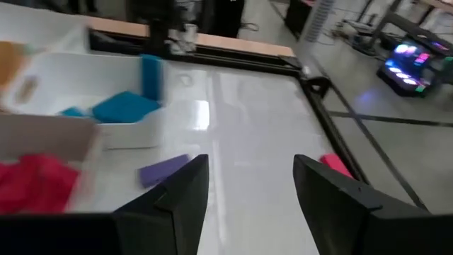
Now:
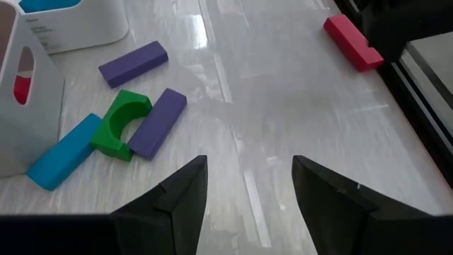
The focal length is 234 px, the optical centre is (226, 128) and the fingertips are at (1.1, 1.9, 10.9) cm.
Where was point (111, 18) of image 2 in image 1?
[155, 131]
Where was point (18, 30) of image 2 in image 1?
[95, 137]
